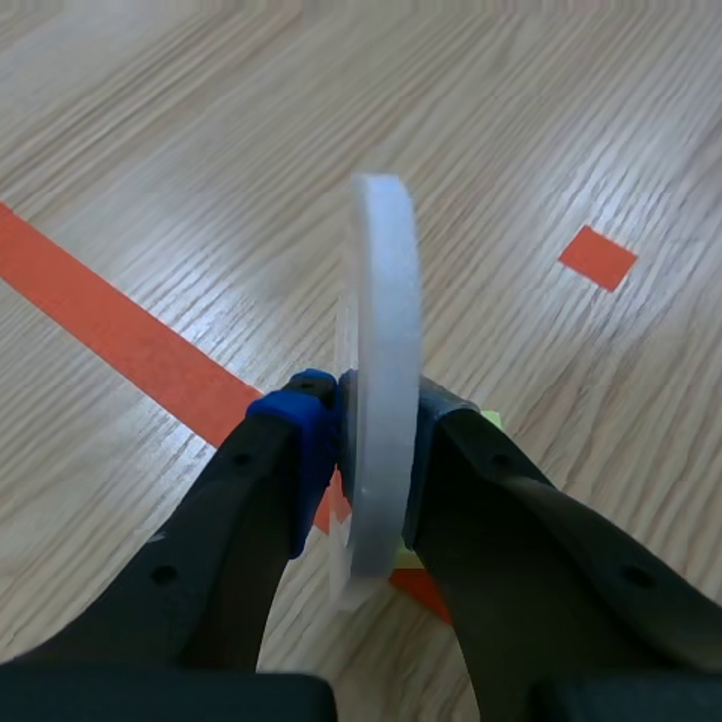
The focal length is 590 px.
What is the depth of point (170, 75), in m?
0.225
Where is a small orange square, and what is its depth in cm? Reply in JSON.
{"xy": [591, 254], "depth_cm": 18.5}
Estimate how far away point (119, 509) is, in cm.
15.1
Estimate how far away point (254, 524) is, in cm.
10.1
